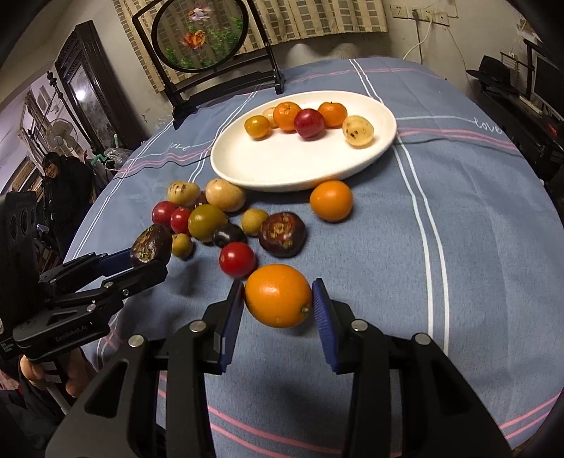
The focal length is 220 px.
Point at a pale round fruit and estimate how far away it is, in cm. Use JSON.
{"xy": [357, 129], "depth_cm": 22.0}
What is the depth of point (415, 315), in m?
0.12
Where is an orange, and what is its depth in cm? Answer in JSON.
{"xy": [277, 291], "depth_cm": 10.2}
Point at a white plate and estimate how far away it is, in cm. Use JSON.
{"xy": [281, 162], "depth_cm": 26.6}
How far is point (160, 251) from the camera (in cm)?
14.7
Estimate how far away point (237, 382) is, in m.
0.12
